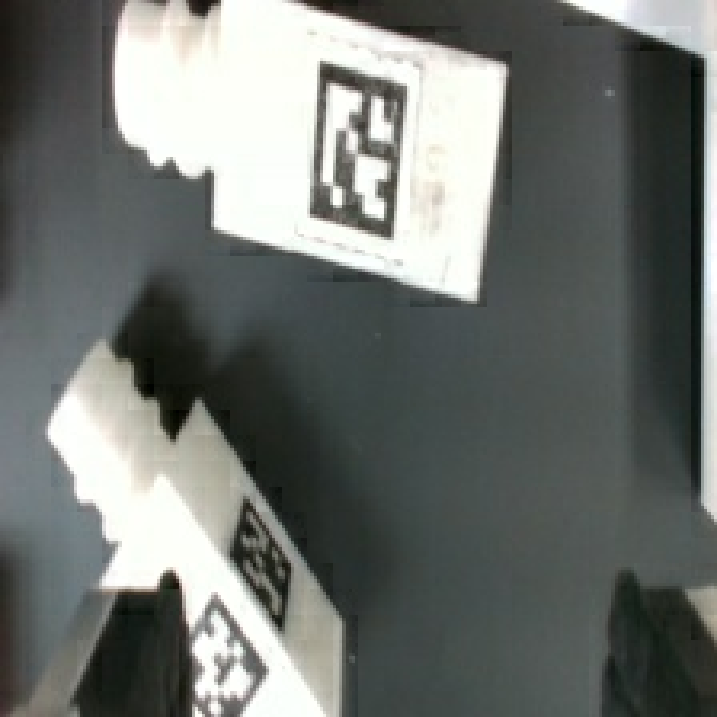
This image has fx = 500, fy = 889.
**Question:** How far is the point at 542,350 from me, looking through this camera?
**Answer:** Around 15.3 centimetres.

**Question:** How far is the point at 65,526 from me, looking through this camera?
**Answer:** Around 16.4 centimetres.

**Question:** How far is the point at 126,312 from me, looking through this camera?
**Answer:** Around 15.2 centimetres.

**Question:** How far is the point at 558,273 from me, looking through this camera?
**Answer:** Around 14.9 centimetres.

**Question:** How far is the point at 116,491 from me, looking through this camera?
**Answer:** Around 13.5 centimetres.

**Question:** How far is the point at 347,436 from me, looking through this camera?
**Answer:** Around 15.8 centimetres.

